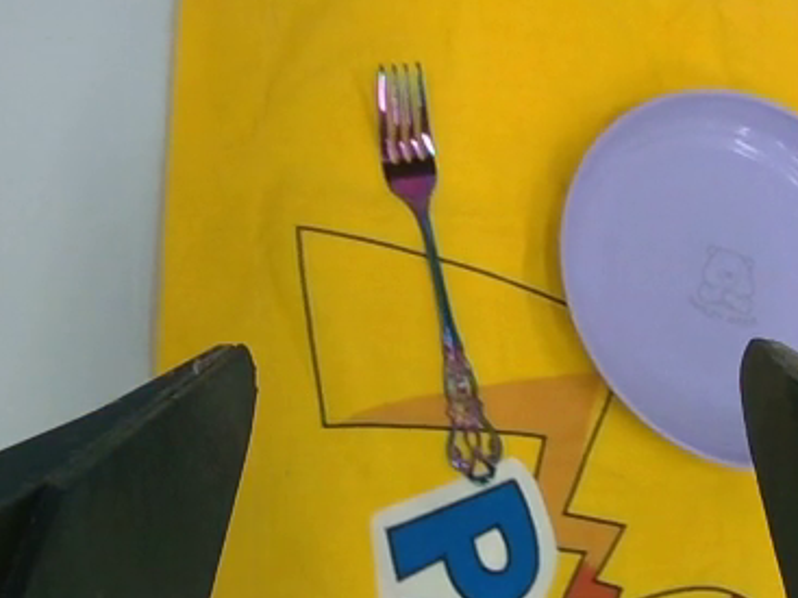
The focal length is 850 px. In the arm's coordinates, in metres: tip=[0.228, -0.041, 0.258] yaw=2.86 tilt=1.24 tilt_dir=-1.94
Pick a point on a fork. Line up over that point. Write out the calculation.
Fork: at (403, 111)
Where the gripper would land: (356, 486)
Offset right in the picture ≈ 0.012 m
Offset up in the picture ≈ 0.181 m
Picture right, in the arm's axes = (cos(yaw), sin(yaw)) = (cos(2.86), sin(2.86)) = (-0.961, 0.278)
Picture up, in the arm's axes = (-sin(yaw), cos(yaw)) = (-0.278, -0.961)
Move = offset right * picture right + offset up * picture up = 0.012 * (-0.961, 0.278) + 0.181 * (-0.278, -0.961) = (-0.062, -0.171) m
Goal = tip + move = (0.228, -0.041) + (-0.062, -0.171) = (0.166, -0.212) m
Length of the move = sqrt((-0.062)^2 + (-0.171)^2) = 0.182 m
Lined up before the move (within 0.02 m)? 0.182 >= 0.02, so no
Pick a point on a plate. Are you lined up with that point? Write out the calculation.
Plate: at (722, 227)
Where the gripper would land: (356, 486)
Offset right in the picture ≈ 0.187 m
Offset up in the picture ≈ 0.139 m
Picture right, in the arm's axes = (cos(yaw), sin(yaw)) = (cos(2.86), sin(2.86)) = (-0.961, 0.278)
Picture up, in the arm's axes = (-sin(yaw), cos(yaw)) = (-0.278, -0.961)
Move = offset right * picture right + offset up * picture up = 0.187 * (-0.961, 0.278) + 0.139 * (-0.278, -0.961) = (-0.218, -0.082) m
Goal = tip + move = (0.228, -0.041) + (-0.218, -0.082) = (0.010, -0.123) m
Length of the move = sqrt((-0.218)^2 + (-0.082)^2) = 0.233 m
Lined up (within 0.02 m)? 0.233 >= 0.02, so no
